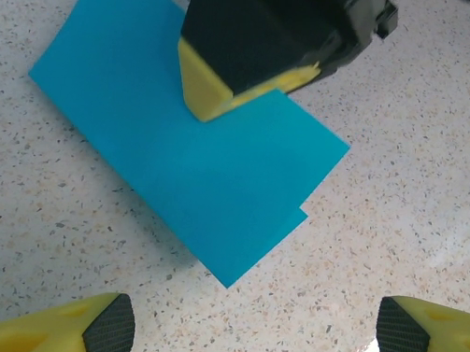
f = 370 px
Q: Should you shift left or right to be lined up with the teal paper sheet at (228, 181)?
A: Left!
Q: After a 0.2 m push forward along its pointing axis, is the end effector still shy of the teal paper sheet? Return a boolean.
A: False
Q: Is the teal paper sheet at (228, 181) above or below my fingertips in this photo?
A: Above
